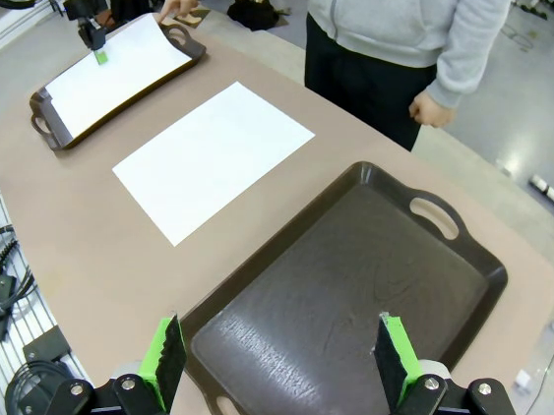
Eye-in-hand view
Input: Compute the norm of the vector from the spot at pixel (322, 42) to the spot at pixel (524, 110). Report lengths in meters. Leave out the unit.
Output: 1.90
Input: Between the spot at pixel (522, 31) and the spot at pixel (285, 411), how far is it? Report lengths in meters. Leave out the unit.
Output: 3.58
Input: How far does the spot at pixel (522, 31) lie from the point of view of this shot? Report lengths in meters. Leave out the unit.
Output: 2.44
